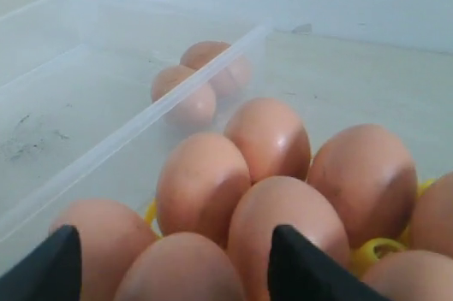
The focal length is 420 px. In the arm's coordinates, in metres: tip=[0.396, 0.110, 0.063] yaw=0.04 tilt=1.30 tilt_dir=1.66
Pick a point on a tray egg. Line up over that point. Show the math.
Tray egg: pixel (177, 297)
Spot straight below the gripper: (176, 254)
Gap right in the image ≈ 0.000 m
Gap up in the image ≈ -0.013 m
Image right, in the arm's axes = (cos(yaw), sin(yaw)) = (cos(0.04), sin(0.04)) = (0.999, 0.040)
Image up, in the arm's axes = (-sin(yaw), cos(yaw)) = (-0.040, 0.999)
Move = gap right × image right + gap up × image up = 0.000 × (0.999, 0.040) + (-0.013) × (-0.040, 0.999) = (0.001, -0.013) m
Goal = tip + move = (0.396, 0.110) + (0.001, -0.013) = (0.397, 0.097) m
Distance to move = √(0.001² + (-0.013)²) = 0.013 m
Already lined up (within 0.02 m)? 0.013 < 0.02, so yes
